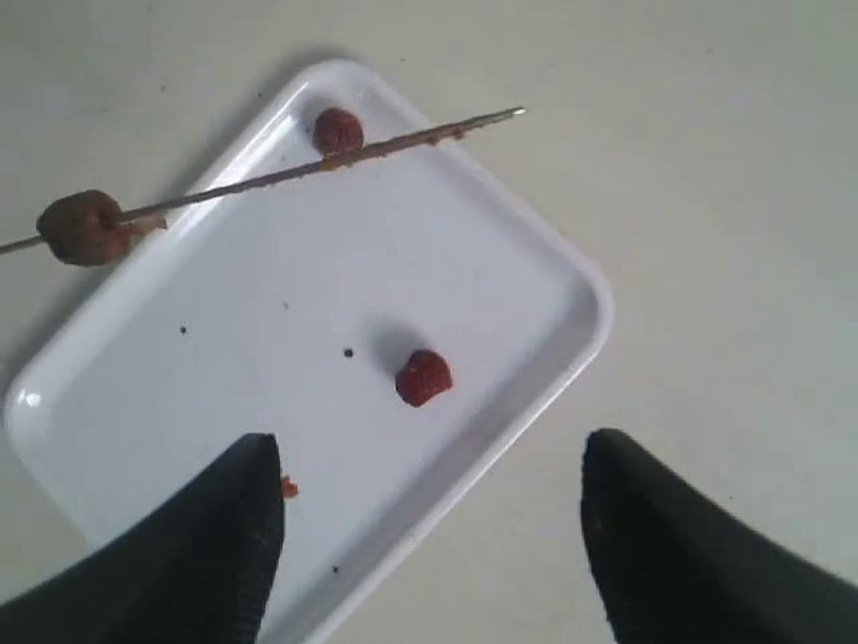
In this view, are the fingertips located to the right of the white tray at (x=394, y=255)? Write 1 for yes and 0 for no.
1
Which 3D move takes the white tray at (x=394, y=255) to the thin metal skewer at (x=426, y=137), stated as camera left/right, up/down and forward/back distances? Report lengths in inches.
right by 0.6 inches, up by 2.3 inches, forward by 0.1 inches
